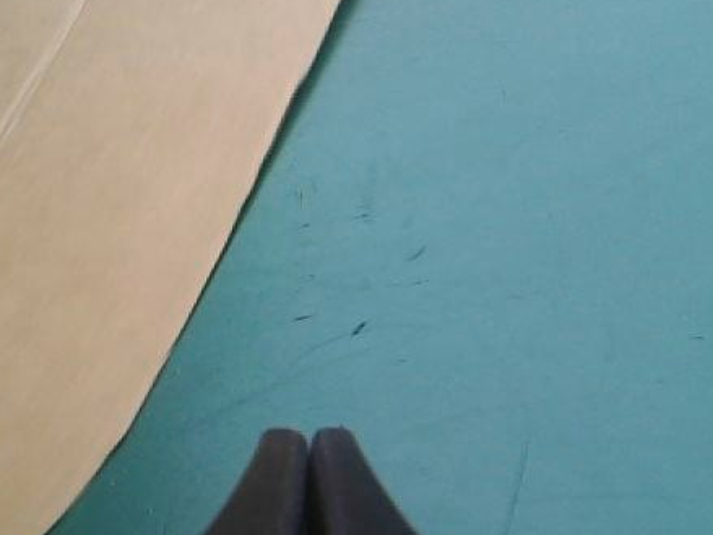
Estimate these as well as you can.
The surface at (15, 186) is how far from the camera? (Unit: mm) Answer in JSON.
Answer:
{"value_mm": 270}
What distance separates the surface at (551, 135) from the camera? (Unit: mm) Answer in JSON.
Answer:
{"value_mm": 272}
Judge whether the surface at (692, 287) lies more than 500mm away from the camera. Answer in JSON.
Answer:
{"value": false}
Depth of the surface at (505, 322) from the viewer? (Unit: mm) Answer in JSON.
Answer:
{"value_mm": 245}
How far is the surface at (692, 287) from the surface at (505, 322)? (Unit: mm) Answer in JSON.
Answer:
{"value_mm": 56}
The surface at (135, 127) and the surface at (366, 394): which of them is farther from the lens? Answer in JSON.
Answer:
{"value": "surface at (135, 127)"}
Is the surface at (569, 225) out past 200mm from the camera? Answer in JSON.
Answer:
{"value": true}
